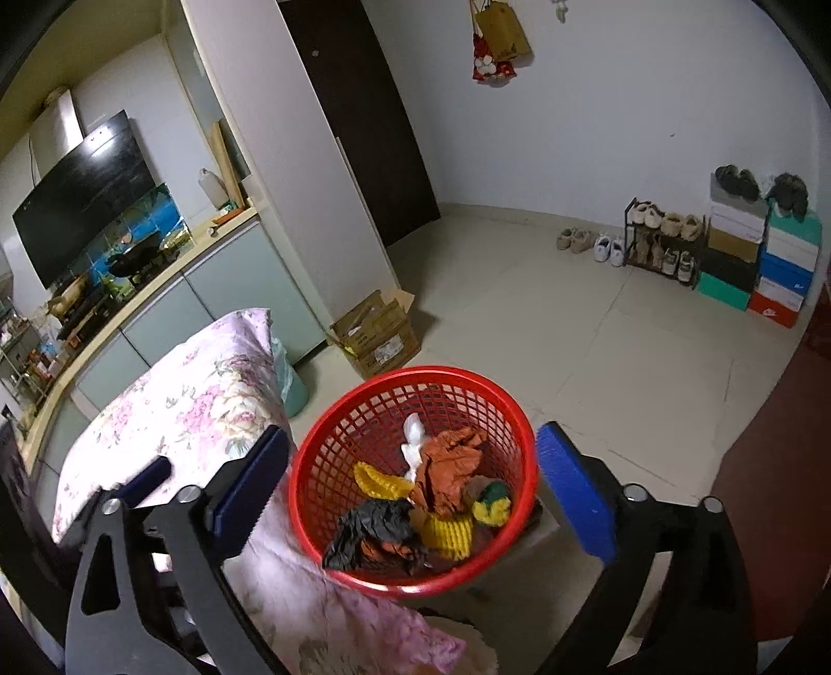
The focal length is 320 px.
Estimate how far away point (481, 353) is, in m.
1.21
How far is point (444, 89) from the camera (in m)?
1.56
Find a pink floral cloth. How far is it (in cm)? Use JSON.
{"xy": [209, 399], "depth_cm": 35.0}
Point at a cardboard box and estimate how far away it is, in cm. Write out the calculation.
Pixel: (373, 334)
Edges: (349, 359), (407, 313)
Span in the image = sqrt((407 - 349)**2 + (359 - 313)**2) = 74 px
Physical span ~ 27.7 cm
Depth = focal length * physical span / span in the image = 320 * 27.7 / 74 = 119.8 cm
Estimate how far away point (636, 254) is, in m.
1.22
